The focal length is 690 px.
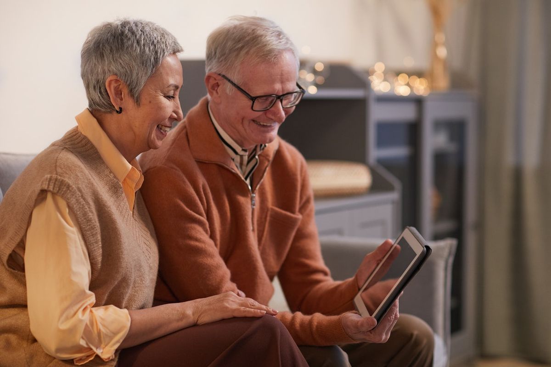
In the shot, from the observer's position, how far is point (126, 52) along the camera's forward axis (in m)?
1.16

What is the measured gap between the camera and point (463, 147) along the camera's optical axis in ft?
10.7

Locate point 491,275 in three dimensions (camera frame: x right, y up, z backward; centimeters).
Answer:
(108, -46, -347)

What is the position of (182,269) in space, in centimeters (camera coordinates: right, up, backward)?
(-18, -17, -135)

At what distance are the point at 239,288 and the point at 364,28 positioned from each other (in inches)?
81.2

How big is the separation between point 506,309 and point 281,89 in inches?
97.9

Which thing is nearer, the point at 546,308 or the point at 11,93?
the point at 11,93

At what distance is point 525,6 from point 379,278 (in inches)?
90.0

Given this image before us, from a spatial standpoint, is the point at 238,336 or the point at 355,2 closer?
the point at 238,336

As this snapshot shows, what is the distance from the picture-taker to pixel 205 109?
58.6 inches

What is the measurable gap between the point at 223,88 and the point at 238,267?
0.38m

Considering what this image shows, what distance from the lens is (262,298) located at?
1.51m

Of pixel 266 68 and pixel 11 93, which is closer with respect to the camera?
pixel 266 68

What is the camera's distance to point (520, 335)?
3447mm

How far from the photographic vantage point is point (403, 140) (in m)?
2.91

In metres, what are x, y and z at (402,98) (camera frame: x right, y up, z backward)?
(0.52, 0.35, -2.81)

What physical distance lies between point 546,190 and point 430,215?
67 cm

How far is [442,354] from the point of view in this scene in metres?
1.73

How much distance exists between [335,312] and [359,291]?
81mm

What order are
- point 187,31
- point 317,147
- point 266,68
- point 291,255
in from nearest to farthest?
point 266,68, point 291,255, point 187,31, point 317,147

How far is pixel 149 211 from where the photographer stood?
53.3 inches

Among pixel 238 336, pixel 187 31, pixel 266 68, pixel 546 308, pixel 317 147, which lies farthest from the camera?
pixel 546 308

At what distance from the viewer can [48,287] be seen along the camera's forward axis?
102cm
